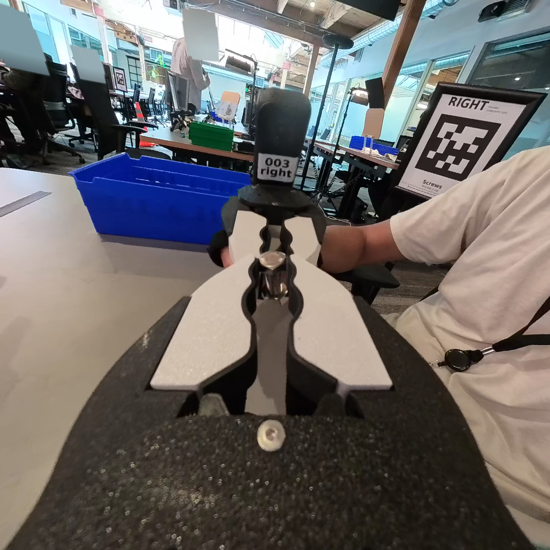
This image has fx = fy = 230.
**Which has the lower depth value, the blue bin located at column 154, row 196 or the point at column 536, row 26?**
the blue bin located at column 154, row 196

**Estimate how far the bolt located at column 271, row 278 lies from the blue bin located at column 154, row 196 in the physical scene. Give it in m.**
around 0.338 m

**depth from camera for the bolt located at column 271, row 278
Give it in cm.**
around 13.2 cm

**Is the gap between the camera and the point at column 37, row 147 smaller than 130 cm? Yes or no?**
no

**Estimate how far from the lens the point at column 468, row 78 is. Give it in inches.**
around 133.8 in

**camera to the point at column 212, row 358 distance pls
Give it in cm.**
around 7.0 cm

